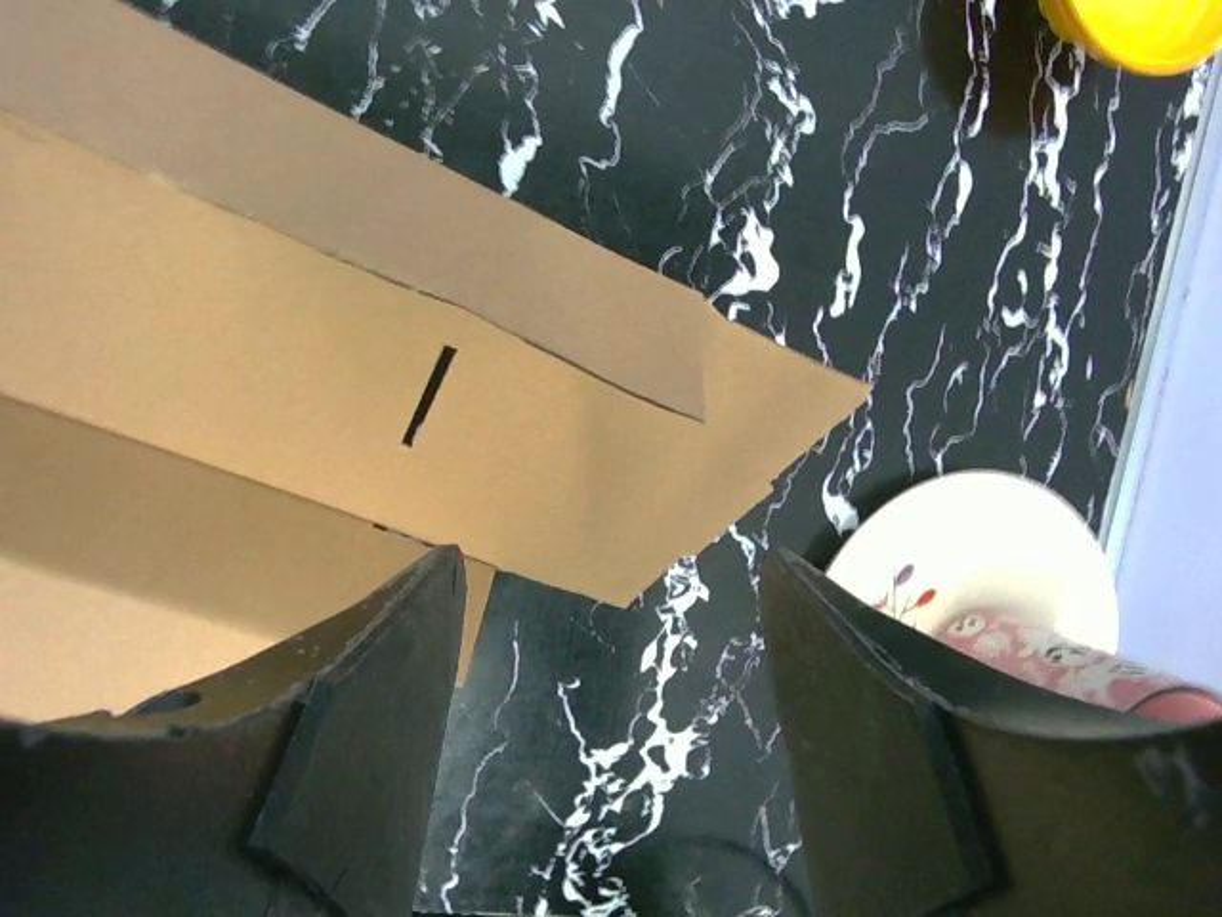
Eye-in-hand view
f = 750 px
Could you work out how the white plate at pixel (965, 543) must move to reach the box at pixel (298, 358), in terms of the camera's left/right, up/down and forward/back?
left: 29.7 cm, up: 7.8 cm and back: 16.3 cm
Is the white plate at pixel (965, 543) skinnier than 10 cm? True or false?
true
